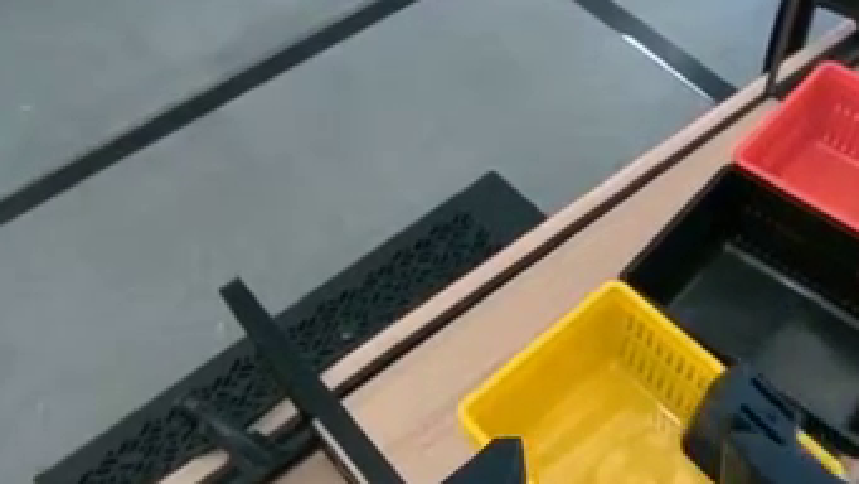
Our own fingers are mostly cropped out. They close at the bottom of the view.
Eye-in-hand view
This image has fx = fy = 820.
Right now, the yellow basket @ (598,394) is 0.37m from the gripper tips.
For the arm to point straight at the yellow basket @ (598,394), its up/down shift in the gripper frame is 0.14m down.
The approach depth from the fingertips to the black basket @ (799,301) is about 0.39m.
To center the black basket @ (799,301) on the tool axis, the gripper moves 0.15m right and 0.10m down.
